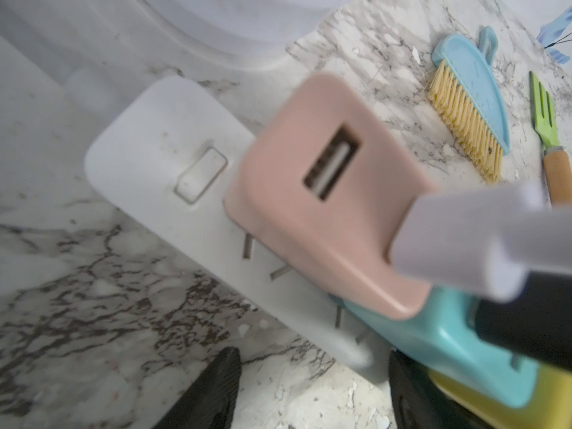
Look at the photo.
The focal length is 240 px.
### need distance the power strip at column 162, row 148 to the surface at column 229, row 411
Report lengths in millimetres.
89 mm

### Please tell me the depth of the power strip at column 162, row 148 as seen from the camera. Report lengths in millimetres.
95 mm

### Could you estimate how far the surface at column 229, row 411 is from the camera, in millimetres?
84 mm

